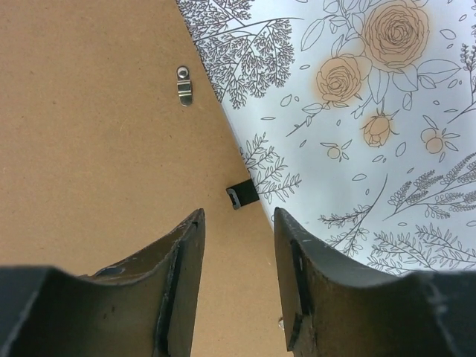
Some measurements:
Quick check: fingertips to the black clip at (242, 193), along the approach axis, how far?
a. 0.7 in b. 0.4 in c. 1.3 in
c
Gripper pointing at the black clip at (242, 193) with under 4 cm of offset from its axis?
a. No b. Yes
b
